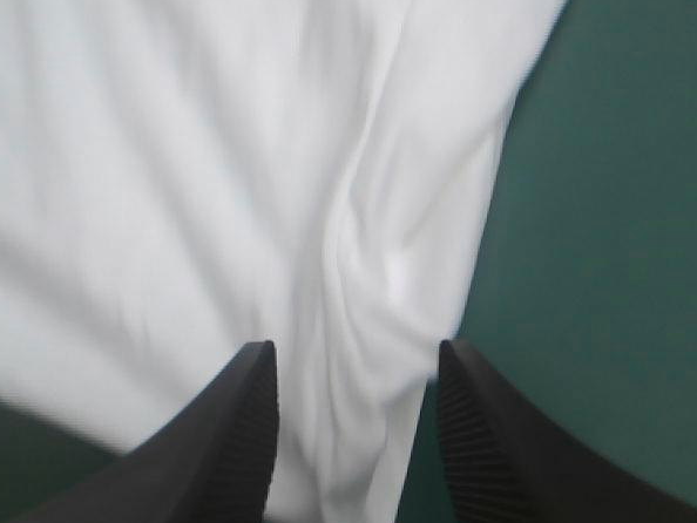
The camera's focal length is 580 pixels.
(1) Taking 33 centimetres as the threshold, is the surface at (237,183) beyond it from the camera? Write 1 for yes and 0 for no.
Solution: 0
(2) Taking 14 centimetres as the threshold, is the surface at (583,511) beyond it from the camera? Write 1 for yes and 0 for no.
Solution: 0
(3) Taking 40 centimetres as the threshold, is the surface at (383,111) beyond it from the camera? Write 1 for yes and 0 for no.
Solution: 0
